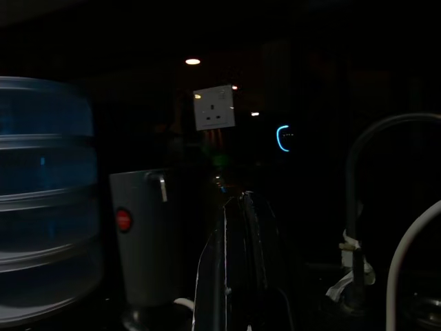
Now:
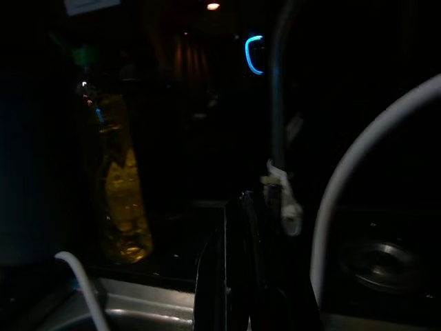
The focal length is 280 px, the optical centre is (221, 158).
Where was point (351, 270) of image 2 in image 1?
[411, 316]
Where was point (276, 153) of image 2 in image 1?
[351, 227]
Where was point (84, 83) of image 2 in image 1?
[217, 177]
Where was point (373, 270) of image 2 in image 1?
[429, 316]
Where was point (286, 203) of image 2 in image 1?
[365, 260]
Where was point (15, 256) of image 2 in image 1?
[152, 298]
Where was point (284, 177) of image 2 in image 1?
[357, 244]
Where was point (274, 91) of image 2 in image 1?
[350, 188]
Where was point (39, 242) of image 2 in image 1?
[167, 288]
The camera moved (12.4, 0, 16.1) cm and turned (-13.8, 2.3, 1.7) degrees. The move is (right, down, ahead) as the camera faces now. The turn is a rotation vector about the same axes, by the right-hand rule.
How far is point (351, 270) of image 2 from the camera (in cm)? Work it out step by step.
Match in image 1: (411, 316)
Lens distortion: small
With the camera's turn undone = (411, 316) rotated by (13.8, -2.3, -1.7) degrees = (382, 229)
Disparity in y = 229 - 270 = -41 px
Pixels from centre = 229 - 158 = 71 px
Depth = (focal length × move down - pixels from centre × move ahead) / disparity = (280 × 0 - 71 × 16.1) / (-41) = (0 - 1143.1) / (-41) = -1143.1 / (-41) = 27.9 cm
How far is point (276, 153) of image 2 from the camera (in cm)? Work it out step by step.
Match in image 1: (351, 227)
Lens distortion: small
With the camera's turn undone = (351, 227) rotated by (13.8, -2.3, -1.7) degrees = (335, 154)
Disparity in x = 335 - 276 = 59 px
Pixels from centre = 335 - 221 = 114 px
Depth = (focal length × move right - pixels from centre × move ahead) / disparity = (280 × 12.4 - 114 × 16.1) / 59 = (3472 - 1835.4) / 59 = 1636.6 / 59 = 27.7 cm
